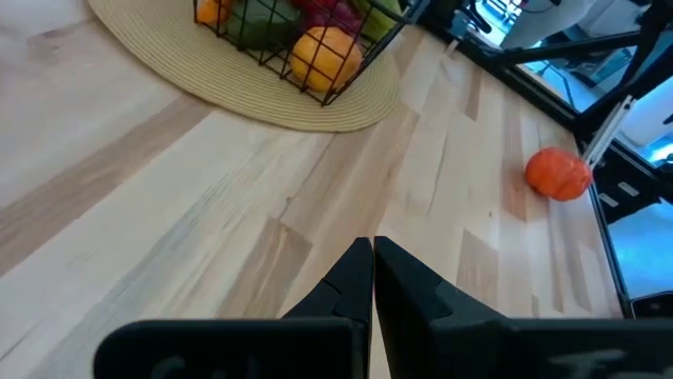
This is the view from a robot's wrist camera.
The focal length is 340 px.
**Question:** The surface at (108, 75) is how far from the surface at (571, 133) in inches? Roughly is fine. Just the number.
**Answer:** 30

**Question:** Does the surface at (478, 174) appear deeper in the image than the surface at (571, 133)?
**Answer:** Nope

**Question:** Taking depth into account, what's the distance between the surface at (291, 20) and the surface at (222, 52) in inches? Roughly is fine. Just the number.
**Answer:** 3

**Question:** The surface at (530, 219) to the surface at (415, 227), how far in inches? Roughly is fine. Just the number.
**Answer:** 8

